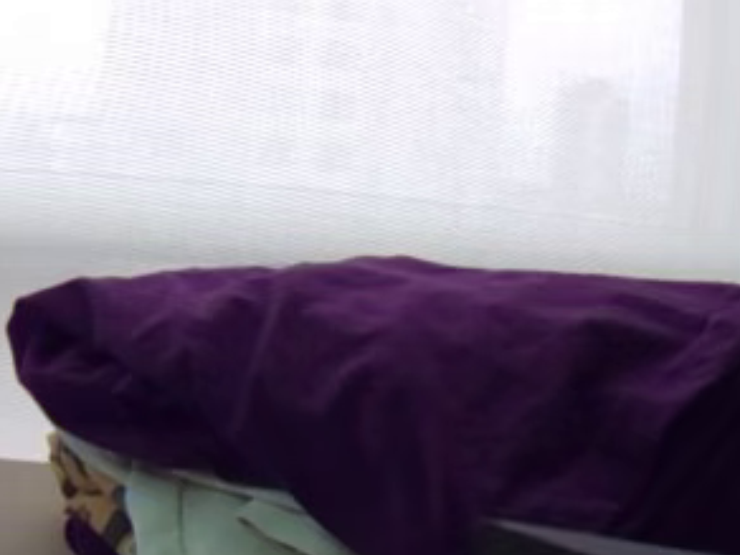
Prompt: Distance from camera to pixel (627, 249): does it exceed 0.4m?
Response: Yes.

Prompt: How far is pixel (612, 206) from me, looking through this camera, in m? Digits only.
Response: 0.707

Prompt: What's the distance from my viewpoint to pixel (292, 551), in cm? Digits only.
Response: 29.7

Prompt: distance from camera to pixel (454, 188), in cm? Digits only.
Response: 67.1

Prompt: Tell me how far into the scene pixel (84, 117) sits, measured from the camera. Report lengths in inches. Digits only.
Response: 23.4

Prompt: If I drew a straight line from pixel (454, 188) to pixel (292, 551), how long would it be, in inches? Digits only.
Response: 16.5

